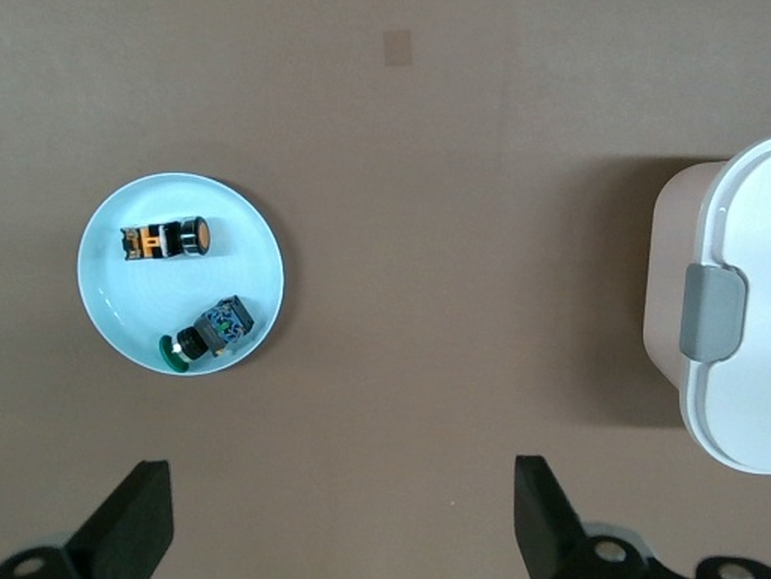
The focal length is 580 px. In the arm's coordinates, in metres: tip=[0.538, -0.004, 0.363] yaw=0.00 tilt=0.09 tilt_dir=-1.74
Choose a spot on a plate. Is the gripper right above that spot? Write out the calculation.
Plate: pixel (140, 301)
Spot straight below the gripper: (378, 245)
Offset right in the image ≈ -0.220 m
Offset up in the image ≈ -0.049 m
Image right, in the arm's axes = (cos(yaw), sin(yaw)) = (cos(0.00), sin(0.00)) = (1.000, 0.000)
Image up, in the arm's axes = (-sin(yaw), cos(yaw)) = (0.000, 1.000)
Move = offset right * image right + offset up * image up = -0.220 * (1.000, 0.000) + (-0.049) * (0.000, 1.000) = (-0.220, -0.049) m
Target = tip + move = (0.538, -0.004) + (-0.220, -0.049) = (0.318, -0.053) m
Distance to move = sqrt((-0.220)^2 + (-0.049)^2) = 0.225 m
Lined up (within 0.02 m)? 0.225 >= 0.02, so no
